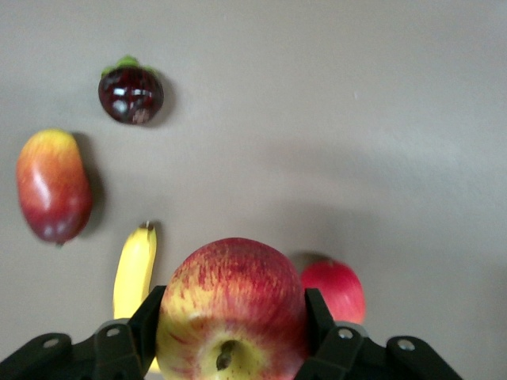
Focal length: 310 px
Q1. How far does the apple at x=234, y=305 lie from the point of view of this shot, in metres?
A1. 0.120 metres

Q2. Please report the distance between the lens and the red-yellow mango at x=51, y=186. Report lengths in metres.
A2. 0.300 metres

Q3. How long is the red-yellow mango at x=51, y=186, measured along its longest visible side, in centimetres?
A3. 11.4 centimetres

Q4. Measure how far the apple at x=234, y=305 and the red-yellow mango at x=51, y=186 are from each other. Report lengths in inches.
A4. 10.6 inches

